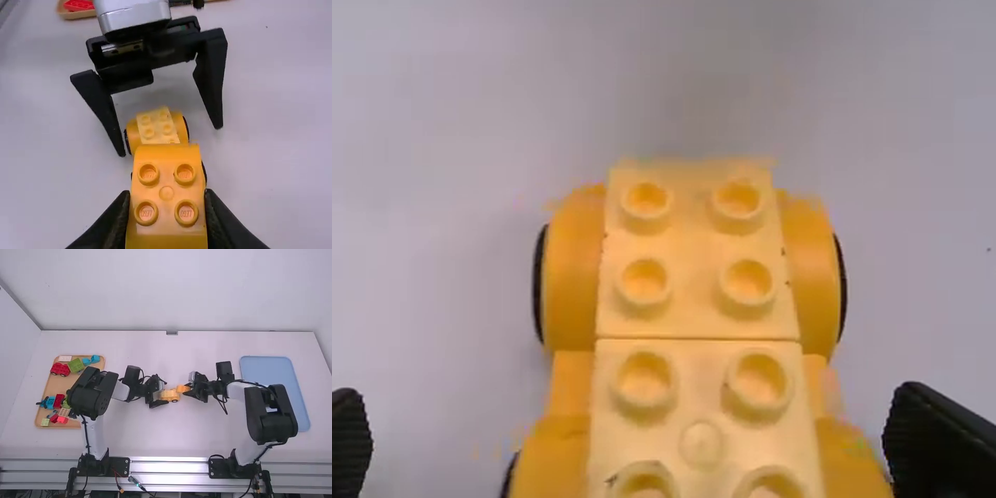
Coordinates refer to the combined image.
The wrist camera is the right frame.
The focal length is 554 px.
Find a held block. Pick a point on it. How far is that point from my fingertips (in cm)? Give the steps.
Where the fingertips would meet: at (629, 416), depth ≈ 9.5 cm
Held block: at (702, 443), depth ≈ 7.6 cm
Ahead = object depth - fingertip depth = 7.6 - 9.5 = -1.9 cm
Right of the fingertips ≈ 1.0 cm
Down from the fingertips ≈ -0.3 cm
Distance = √(ahead² + right² + down²) = √((-1.9)² + 1.0² + (-0.3)²) = 2.2 cm
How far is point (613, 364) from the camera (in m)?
0.081
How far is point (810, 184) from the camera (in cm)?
15.4
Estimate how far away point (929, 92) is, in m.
0.177
